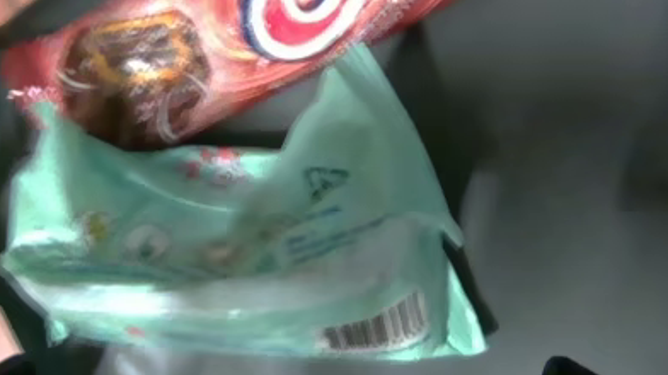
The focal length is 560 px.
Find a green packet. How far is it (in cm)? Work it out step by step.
Position in the image: (191, 248)
Opposite edges: (6, 274), (442, 196)
Size in the image = √((442 − 6)² + (274 − 196)²) = 443 px
Real size ≈ 10.4 cm
Distance from the camera = focal length × real size ÷ size in the image = 560 × 10.4 ÷ 443 = 13.1 cm
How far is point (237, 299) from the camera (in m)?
0.121
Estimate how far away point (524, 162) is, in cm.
14.1
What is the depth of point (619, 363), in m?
0.142
